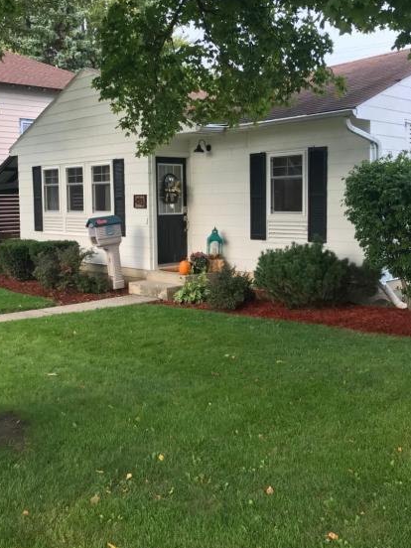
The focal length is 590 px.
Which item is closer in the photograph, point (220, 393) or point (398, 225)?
point (220, 393)

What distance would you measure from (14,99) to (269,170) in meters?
13.7

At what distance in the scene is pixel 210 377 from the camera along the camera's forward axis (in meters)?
5.69

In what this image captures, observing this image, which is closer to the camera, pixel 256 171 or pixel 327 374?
pixel 327 374

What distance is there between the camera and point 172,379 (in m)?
5.64

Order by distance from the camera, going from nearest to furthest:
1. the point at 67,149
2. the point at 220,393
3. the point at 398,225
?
the point at 220,393 < the point at 398,225 < the point at 67,149

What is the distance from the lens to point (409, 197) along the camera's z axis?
296 inches

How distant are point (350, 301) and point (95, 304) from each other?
430cm

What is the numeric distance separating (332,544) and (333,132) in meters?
7.44

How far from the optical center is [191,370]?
5.95 meters

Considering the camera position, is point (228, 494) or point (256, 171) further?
point (256, 171)

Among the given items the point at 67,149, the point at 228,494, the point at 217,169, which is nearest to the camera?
the point at 228,494

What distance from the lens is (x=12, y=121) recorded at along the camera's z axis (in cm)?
2070

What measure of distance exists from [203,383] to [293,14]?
15.4ft

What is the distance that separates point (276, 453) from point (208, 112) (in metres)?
5.98

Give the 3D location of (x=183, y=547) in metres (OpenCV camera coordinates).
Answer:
(-0.11, 1.33, 2.93)

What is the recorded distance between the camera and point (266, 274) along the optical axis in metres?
9.01

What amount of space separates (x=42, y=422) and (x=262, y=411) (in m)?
1.71

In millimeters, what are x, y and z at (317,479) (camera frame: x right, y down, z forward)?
(668, 1223, 3576)

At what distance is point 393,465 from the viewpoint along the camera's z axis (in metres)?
3.73

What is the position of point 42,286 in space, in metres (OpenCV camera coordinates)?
(-3.33, 0.25, 12.05)

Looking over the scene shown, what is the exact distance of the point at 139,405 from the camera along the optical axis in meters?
4.92

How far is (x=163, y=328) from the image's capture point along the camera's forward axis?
26.0ft
